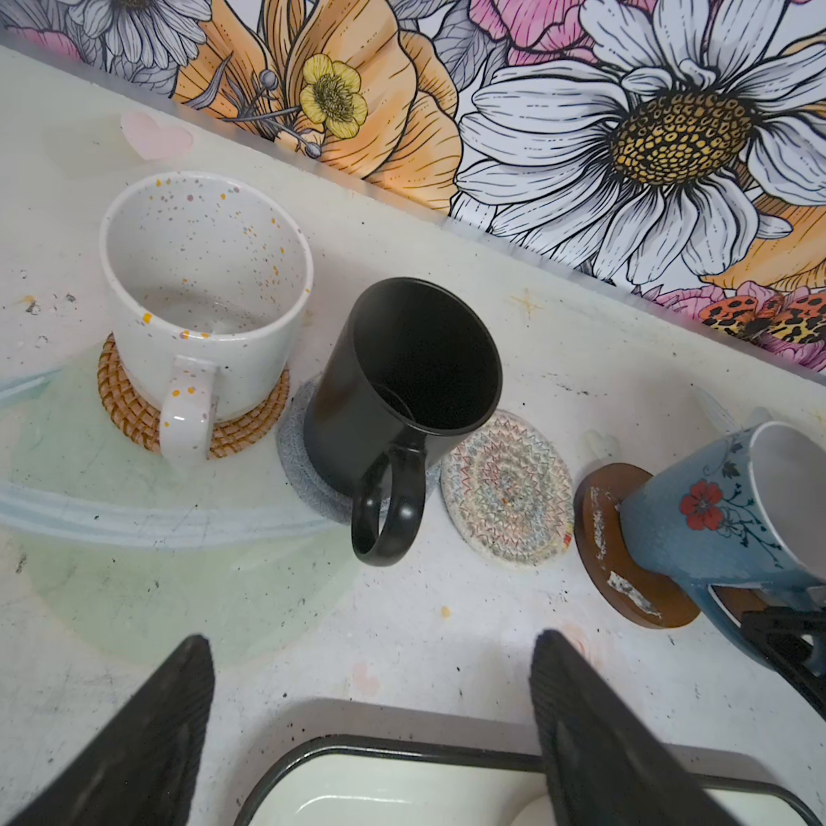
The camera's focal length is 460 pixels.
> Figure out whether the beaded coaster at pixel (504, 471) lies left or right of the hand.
right
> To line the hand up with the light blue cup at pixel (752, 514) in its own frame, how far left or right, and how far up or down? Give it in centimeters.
right: 19.5 cm, down: 6.8 cm
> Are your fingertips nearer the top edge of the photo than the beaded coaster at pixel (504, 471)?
no
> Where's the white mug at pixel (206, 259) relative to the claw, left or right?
left
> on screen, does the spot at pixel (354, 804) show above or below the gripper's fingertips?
below
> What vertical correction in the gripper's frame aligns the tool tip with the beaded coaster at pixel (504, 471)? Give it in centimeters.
down: 10.1 cm
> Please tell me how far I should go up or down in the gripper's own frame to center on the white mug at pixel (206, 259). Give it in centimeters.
up: 3.6 cm
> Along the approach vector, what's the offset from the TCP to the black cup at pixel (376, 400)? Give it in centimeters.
11.5 cm
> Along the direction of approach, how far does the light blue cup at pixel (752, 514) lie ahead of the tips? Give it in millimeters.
123 mm
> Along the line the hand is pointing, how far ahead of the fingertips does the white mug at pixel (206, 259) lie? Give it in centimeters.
20.5 cm
